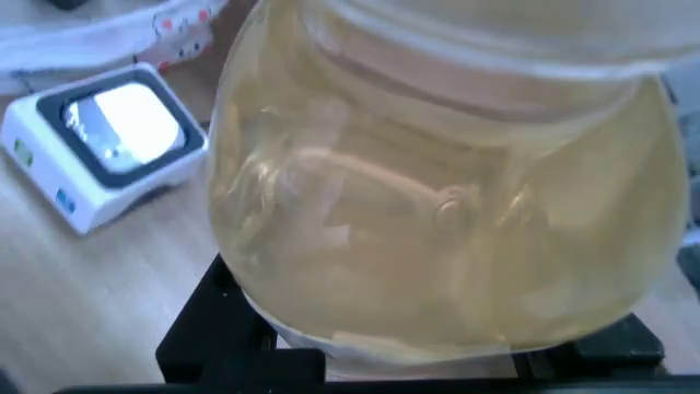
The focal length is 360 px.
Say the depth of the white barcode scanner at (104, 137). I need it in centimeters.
Approximately 26.1 cm.

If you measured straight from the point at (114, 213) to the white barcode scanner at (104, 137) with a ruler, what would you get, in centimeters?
5.7 cm or so.

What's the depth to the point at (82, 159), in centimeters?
Approximately 24.9 cm.

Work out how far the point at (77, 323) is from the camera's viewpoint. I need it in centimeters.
Somewhere near 26.0 cm.

